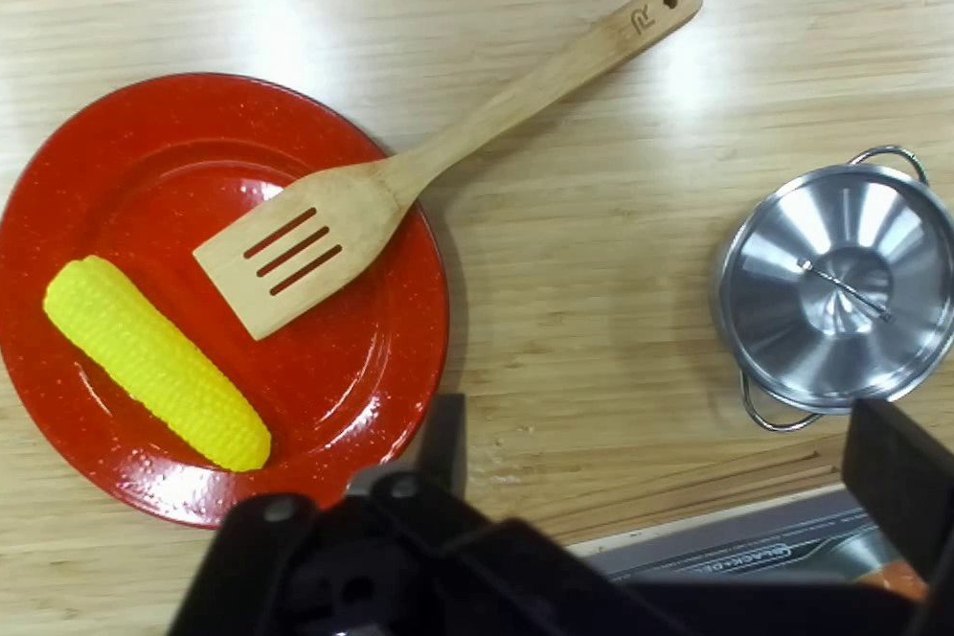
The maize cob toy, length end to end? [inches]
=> 5.7 inches
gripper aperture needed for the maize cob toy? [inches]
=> 1.6 inches
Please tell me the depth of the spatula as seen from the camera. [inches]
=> 14.7 inches
